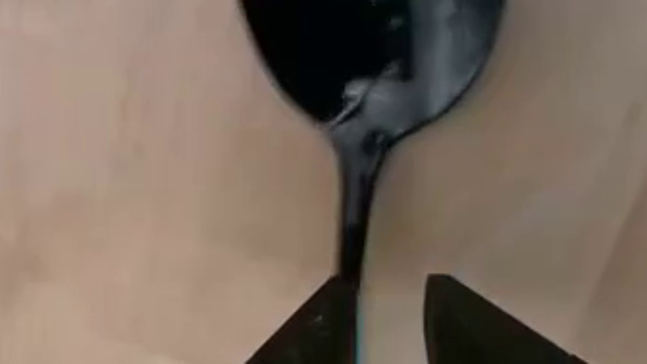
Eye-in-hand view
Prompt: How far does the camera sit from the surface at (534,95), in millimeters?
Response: 99 mm

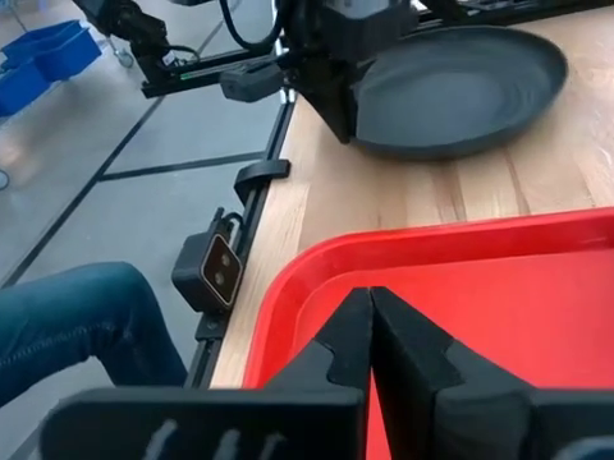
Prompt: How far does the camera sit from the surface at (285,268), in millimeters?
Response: 306 mm

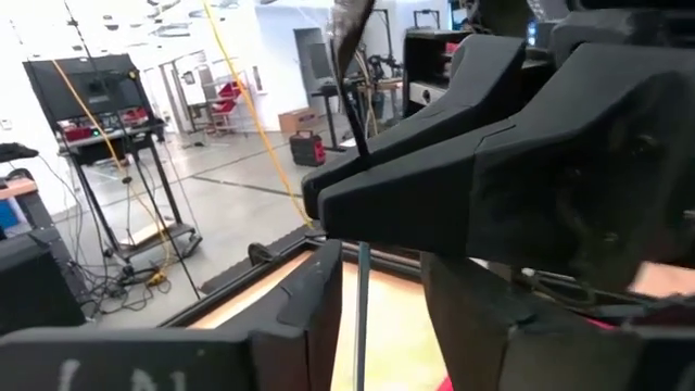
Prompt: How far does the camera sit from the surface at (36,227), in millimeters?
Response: 1981 mm

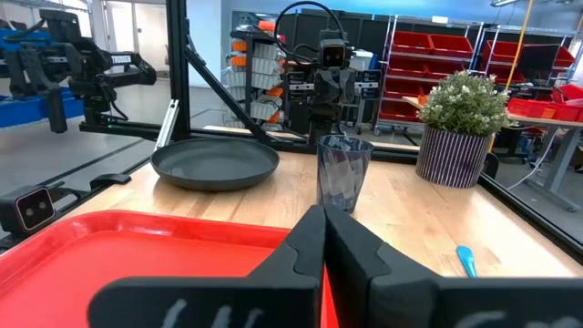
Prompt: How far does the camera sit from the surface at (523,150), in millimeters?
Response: 3131 mm

